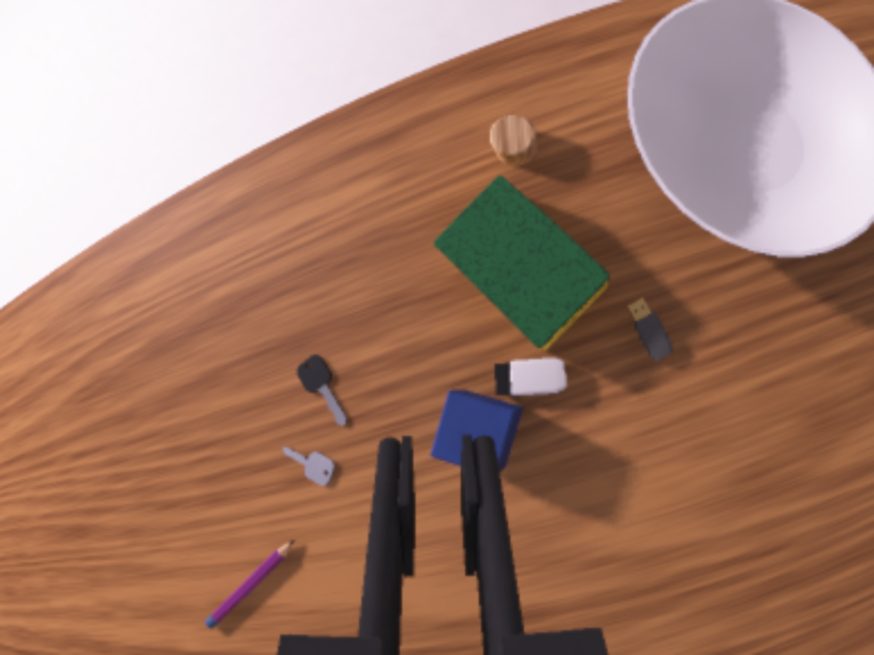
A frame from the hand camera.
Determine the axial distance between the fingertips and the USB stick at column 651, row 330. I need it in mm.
217 millimeters

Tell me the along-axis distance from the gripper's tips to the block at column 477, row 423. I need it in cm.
18.8 centimeters

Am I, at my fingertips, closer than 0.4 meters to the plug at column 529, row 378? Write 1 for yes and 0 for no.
1

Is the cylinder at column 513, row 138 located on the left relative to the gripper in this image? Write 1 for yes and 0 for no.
0

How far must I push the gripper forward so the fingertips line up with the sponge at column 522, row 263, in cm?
23.7 centimeters

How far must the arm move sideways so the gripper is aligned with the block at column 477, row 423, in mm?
27 millimeters right

